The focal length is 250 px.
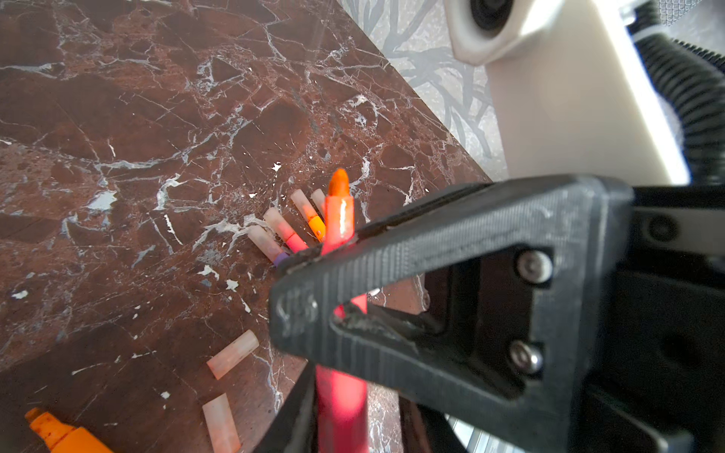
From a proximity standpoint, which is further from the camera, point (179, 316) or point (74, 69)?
point (74, 69)

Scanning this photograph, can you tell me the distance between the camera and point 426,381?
64 mm

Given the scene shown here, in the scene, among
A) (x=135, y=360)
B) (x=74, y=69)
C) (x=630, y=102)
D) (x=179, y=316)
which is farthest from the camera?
(x=74, y=69)

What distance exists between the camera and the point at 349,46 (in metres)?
0.535

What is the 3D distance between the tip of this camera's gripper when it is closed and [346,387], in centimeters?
2.1

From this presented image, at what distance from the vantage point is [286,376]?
0.218 meters

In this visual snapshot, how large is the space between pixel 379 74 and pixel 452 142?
20.4cm

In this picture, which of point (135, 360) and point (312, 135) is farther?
point (312, 135)

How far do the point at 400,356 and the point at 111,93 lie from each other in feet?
1.207

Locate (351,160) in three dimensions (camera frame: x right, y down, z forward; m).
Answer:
(-0.014, -0.089, 0.377)

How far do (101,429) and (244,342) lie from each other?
0.293 ft

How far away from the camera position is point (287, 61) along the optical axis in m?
0.416

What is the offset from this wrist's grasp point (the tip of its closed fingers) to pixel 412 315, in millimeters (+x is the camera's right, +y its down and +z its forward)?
(20, -19, 3)

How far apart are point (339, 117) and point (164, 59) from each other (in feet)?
0.751

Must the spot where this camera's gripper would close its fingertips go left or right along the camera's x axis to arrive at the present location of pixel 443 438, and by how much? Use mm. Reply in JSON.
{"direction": "right", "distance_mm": 20}

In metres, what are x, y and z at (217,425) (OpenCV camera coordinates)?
(-0.101, 0.131, 0.178)

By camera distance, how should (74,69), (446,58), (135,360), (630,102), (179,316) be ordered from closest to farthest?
(630,102), (135,360), (179,316), (74,69), (446,58)

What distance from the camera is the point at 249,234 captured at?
0.252m

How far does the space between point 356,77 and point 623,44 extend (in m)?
0.489

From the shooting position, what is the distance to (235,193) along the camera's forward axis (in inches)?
10.72

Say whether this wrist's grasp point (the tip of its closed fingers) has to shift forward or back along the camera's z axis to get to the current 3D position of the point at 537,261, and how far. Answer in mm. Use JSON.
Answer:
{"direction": "back", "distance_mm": 35}

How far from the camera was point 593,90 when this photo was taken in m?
0.066

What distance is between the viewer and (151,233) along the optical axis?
22.1 centimetres

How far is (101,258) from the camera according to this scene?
0.199 metres

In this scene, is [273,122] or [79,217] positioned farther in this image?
[273,122]

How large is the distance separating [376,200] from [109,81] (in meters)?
0.319

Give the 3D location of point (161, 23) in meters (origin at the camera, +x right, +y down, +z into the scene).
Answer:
(-0.262, -0.247, 0.333)
